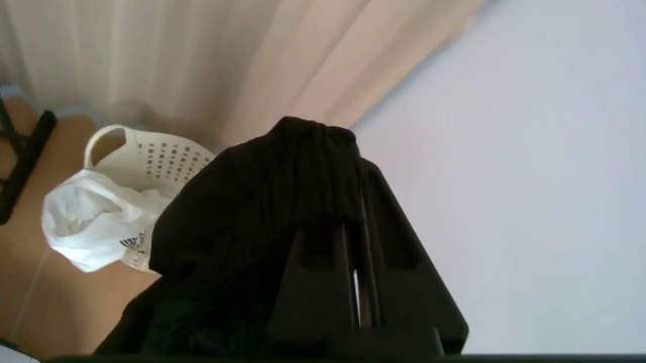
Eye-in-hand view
Prompt: If I drew a straight line from pixel (44, 77) to pixel (251, 33), how long would it be in cm?
Response: 67.6 centimetres.

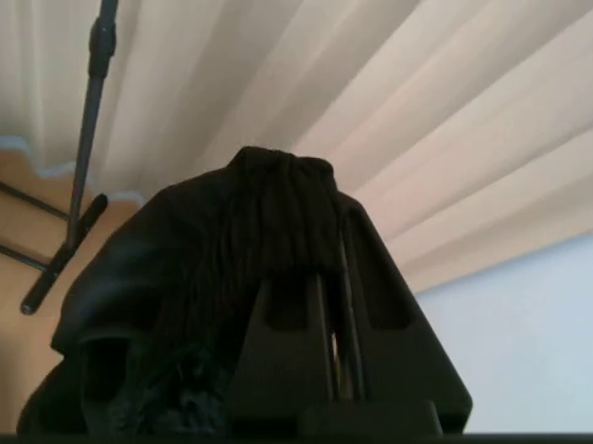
Prompt: If I drew a straight line from pixel (19, 59) to pixel (524, 380), how long would it be in cm?
Response: 134.7 centimetres.

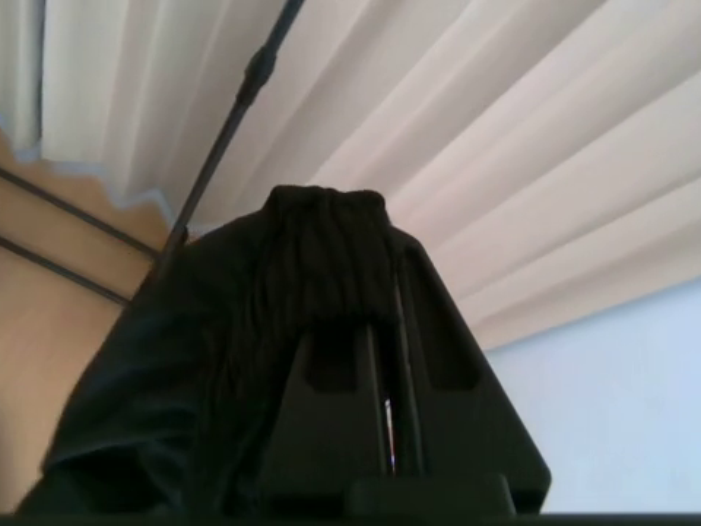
Prompt: If I drew a straight line from pixel (175, 176) to pixel (412, 221), how long would it be in cm?
Response: 64.5 centimetres.

